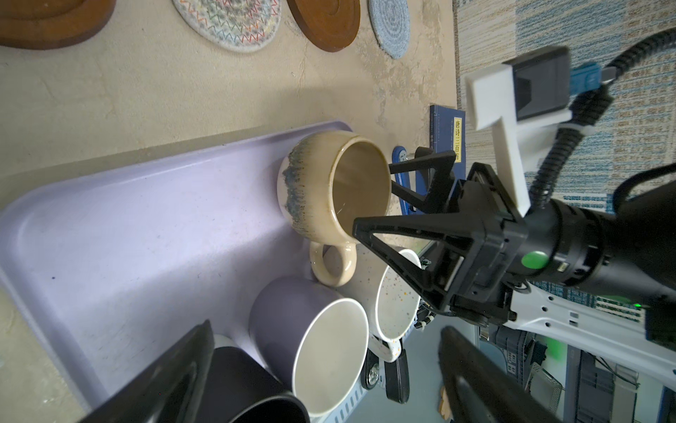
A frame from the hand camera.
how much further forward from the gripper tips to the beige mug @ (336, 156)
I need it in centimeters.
About 10.9 centimeters, forward only.
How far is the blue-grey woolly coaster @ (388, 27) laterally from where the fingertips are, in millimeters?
90 millimeters to the right or so.
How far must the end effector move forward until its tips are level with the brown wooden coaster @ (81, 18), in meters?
That'd be 0.110 meters.
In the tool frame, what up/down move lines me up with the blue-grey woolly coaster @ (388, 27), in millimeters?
Move 149 millimeters up.
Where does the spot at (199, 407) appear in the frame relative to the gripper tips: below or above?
In the frame, the spot at (199, 407) is below the gripper tips.
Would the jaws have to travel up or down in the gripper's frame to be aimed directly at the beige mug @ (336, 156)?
It's up in the gripper's frame.
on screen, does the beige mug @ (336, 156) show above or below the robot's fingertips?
The beige mug @ (336, 156) appears above the robot's fingertips in the photo.
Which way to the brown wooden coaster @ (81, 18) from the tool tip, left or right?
It's left for the brown wooden coaster @ (81, 18).
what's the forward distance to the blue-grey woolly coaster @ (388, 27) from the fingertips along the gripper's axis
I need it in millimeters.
353 millimeters more.
